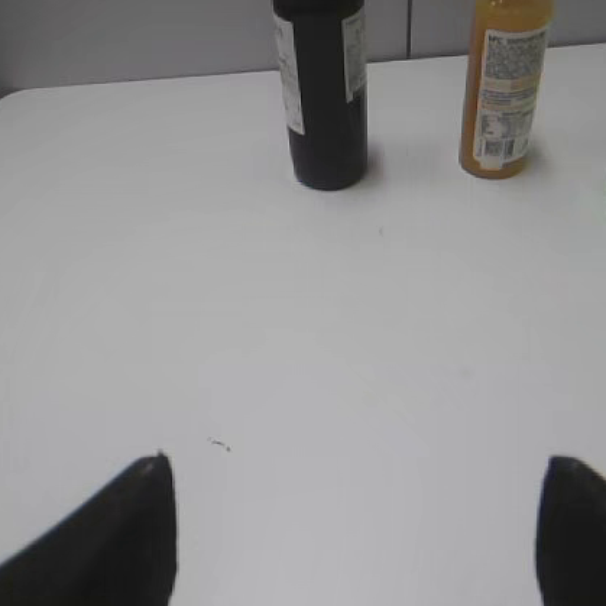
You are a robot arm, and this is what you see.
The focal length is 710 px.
**Question:** Because of the juice bottle at <508, 26>, which side of the frame is the safe lane, right or left?
[A] right [B] left
**Answer:** B

**Question:** Which side edge of the image, right or left, would the juice bottle at <508, 26> reach first if pushed sideways along the shortest route out?
[A] right [B] left
**Answer:** A

